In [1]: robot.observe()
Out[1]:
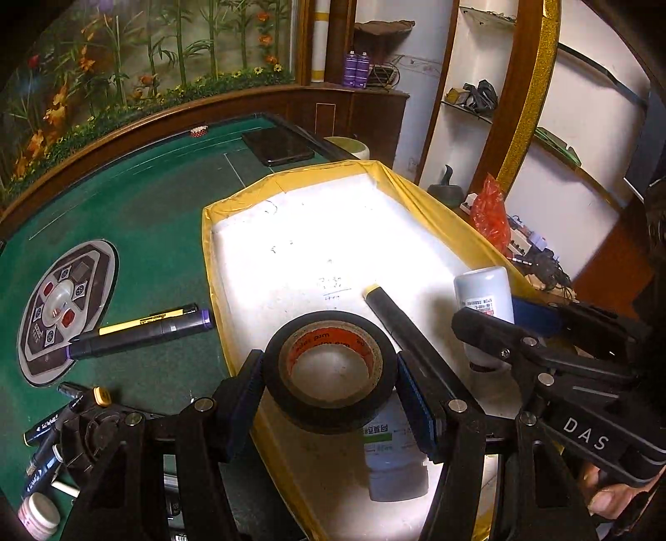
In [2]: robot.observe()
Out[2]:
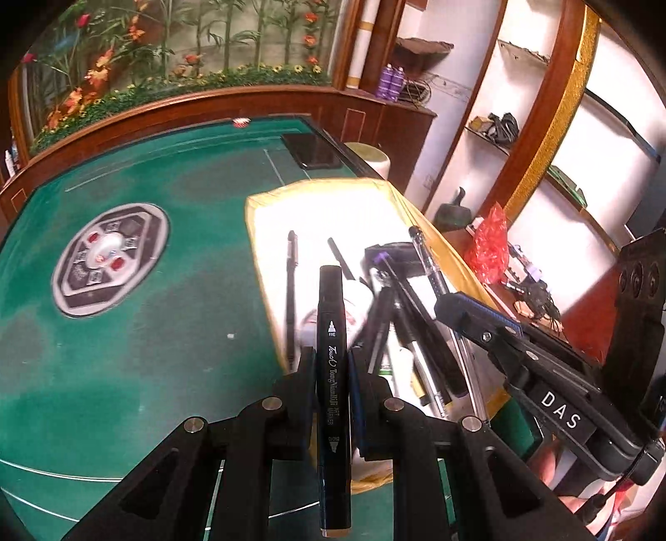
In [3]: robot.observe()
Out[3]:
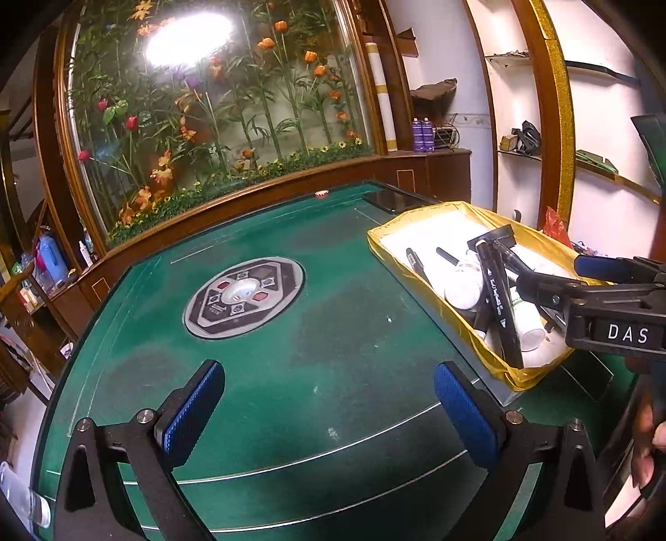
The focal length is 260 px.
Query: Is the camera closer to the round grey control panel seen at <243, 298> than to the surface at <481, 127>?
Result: Yes.
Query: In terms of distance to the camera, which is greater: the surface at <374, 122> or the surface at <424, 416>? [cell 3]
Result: surface at <374, 122>
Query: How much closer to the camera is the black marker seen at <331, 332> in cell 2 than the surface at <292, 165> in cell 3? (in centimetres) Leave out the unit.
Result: 118
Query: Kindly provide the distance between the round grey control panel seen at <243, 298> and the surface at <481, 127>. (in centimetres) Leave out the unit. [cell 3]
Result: 167
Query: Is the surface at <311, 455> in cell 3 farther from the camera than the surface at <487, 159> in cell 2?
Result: No.
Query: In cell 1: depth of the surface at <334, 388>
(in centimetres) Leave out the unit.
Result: 14
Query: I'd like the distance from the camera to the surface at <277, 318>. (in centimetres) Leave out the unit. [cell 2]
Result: 22
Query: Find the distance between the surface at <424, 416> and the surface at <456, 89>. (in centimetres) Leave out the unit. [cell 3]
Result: 186
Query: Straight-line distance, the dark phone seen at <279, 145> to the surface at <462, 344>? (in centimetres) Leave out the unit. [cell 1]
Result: 37
